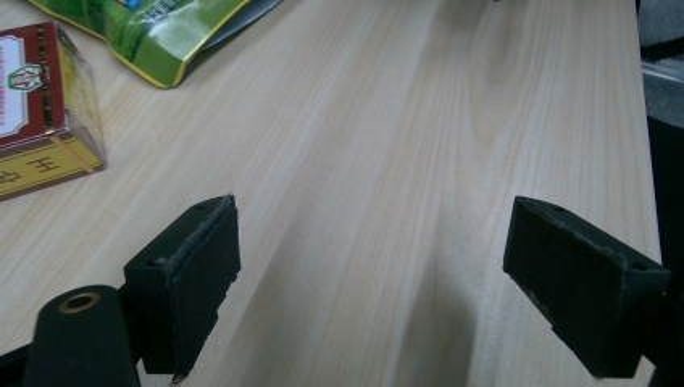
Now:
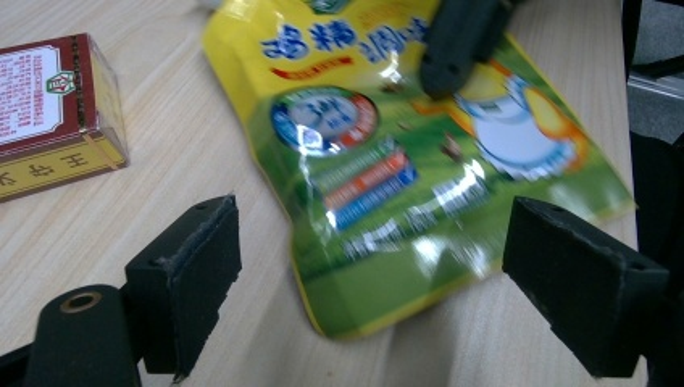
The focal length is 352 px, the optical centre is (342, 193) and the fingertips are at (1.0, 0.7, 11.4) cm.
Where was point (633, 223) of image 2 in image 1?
[653, 221]
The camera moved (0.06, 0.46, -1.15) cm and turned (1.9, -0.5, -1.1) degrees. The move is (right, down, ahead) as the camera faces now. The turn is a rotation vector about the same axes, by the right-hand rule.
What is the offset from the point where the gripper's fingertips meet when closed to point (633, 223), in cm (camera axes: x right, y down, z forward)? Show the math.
In image 1: (653, 221)
Lens distortion: small
Corrected for the turn = (653, 221) rotated by (-1.9, 0.5, 1.1) degrees = (659, 239)
Parallax in x = 659 - 633 = 26 px
Pixels from centre = 659 - 342 = 317 px
Depth = (focal length * move right - pixels from centre * move ahead) / parallax = (352 * 0.06 - 317 * (-1.15)) / 26 = (21.12 - (-364.55)) / 26 = 385.67 / 26 = 14.8 cm
Right of the camera: about 12.4 cm
Down from the camera: about 1.3 cm
From the fingertips = (right, down, depth) - fingertips = (12.4, 1.3, 14.8) - (1.0, 0.7, 11.4) = (11.4, 0.6, 3.4) cm
Between the fingers? no
